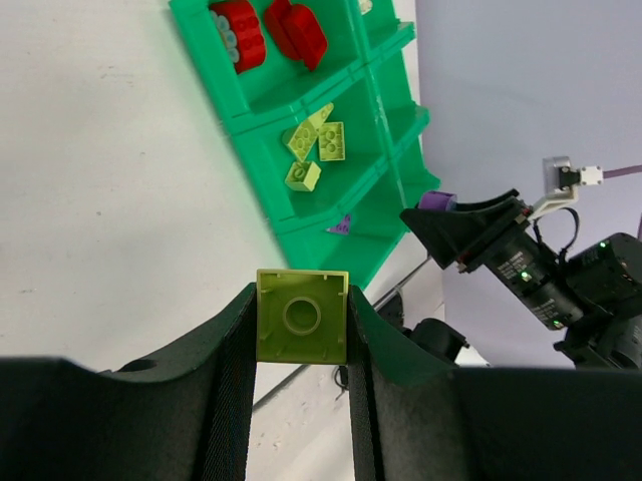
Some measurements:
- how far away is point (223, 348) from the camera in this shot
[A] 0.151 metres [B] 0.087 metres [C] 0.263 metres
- [B]
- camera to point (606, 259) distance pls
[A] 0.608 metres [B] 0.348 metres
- [B]
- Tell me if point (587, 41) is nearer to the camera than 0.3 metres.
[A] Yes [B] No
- [B]
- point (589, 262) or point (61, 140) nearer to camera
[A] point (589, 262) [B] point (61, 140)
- [B]
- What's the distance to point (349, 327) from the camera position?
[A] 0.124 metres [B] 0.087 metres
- [A]
